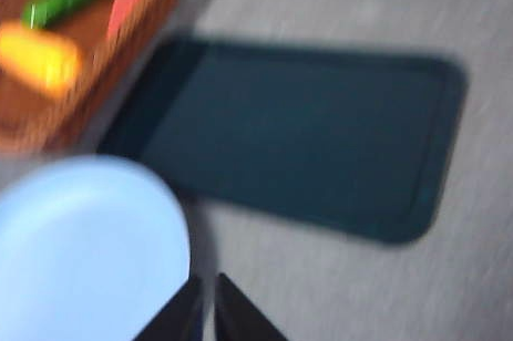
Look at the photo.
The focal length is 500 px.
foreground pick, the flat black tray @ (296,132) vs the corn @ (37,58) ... flat black tray
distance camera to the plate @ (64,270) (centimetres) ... 38.7
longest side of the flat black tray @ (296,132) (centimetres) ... 26.9
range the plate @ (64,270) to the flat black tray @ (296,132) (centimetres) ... 20.8
